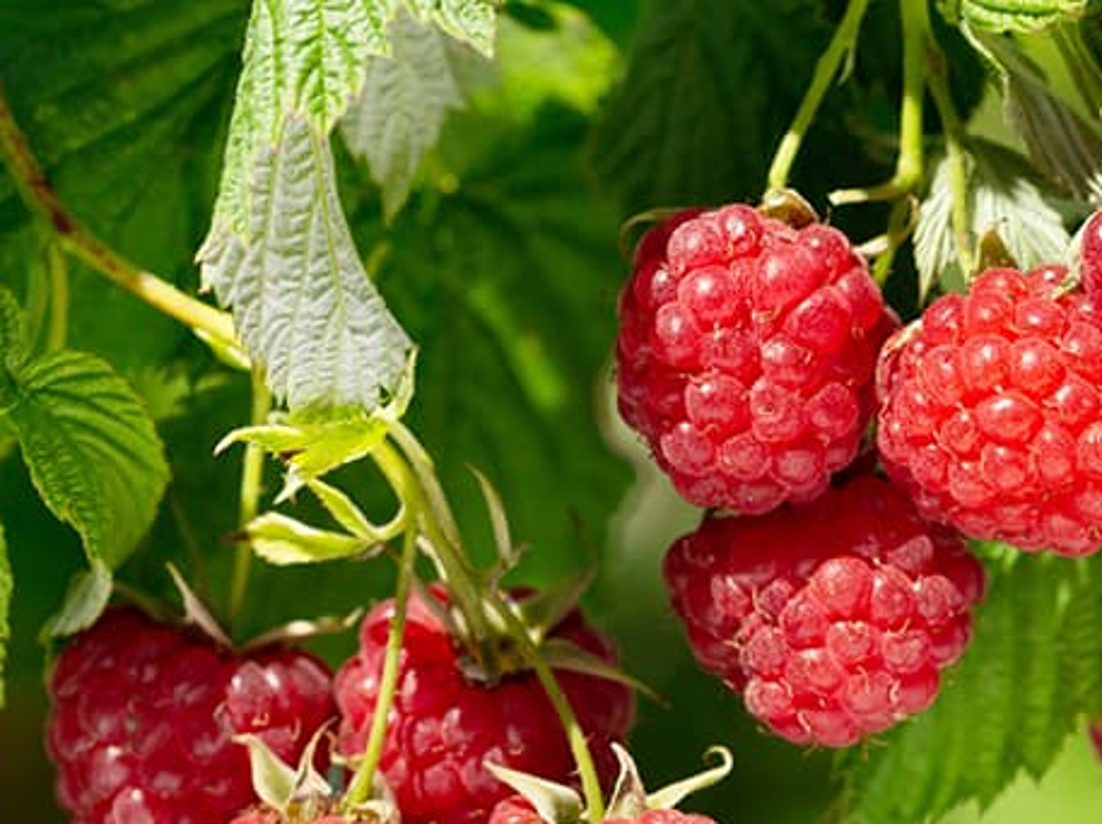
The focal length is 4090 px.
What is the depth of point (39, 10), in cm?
30.1
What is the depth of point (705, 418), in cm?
27.0
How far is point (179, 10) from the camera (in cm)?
30.3
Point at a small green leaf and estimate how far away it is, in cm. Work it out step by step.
Location: (90, 451)
Edges: (49, 355), (131, 550)
Size in the image = sqrt((131 - 49)^2 + (550 - 355)^2) = 212 px
Actual size ≈ 1.4 cm
Depth = focal length * actual size / size in the image = 4090 * 1.4 / 212 = 27.0 cm
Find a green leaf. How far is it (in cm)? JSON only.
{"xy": [999, 697], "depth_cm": 31.0}
